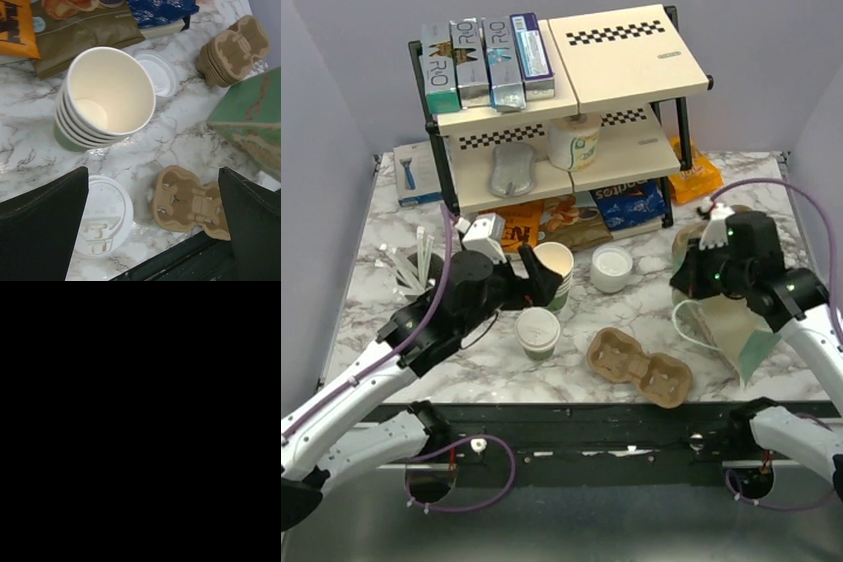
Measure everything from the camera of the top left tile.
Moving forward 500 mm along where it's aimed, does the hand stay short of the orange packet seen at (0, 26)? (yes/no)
no
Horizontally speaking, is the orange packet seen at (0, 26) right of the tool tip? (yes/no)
no
